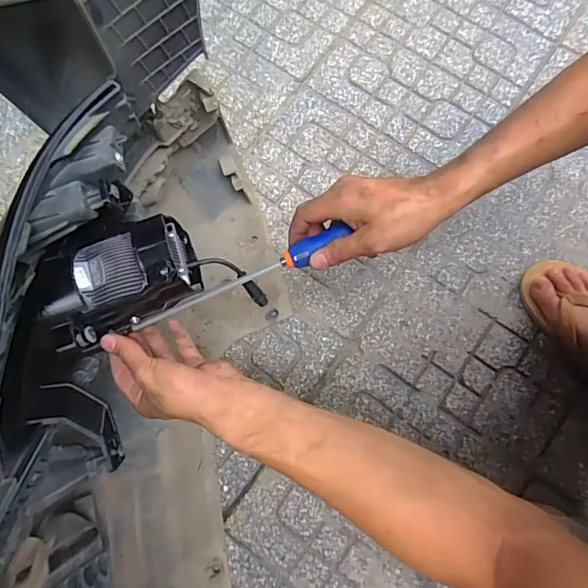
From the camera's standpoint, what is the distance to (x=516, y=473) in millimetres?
583

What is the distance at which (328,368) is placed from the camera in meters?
0.623

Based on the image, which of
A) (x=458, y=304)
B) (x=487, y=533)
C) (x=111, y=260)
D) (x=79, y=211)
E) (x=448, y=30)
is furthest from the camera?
(x=448, y=30)

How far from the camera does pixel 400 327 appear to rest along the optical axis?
2.066 feet

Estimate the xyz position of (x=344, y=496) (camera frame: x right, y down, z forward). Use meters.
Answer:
(0.040, 0.158, 0.343)

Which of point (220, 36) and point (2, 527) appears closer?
point (2, 527)

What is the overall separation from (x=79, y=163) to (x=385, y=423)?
48.3 centimetres

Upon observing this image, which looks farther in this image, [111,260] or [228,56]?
[228,56]

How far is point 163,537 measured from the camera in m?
0.583

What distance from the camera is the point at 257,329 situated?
2.077ft

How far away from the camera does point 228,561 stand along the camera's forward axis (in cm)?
57.7

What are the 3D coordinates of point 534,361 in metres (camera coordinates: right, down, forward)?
(0.341, 0.095, 0.610)

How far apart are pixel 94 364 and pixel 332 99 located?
0.529 metres

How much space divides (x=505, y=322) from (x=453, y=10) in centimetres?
52.8

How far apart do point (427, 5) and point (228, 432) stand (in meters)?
0.752

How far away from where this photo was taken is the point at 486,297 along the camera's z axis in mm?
633

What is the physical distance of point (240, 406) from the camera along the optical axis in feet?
1.265

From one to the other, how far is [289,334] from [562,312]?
0.370 m

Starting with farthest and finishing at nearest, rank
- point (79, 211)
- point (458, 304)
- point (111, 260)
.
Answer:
point (458, 304) → point (111, 260) → point (79, 211)

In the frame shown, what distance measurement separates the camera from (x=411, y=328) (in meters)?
0.629

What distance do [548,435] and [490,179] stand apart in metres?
0.399

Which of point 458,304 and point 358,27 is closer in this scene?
point 458,304

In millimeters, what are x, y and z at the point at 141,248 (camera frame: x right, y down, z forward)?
(-140, -42, 405)
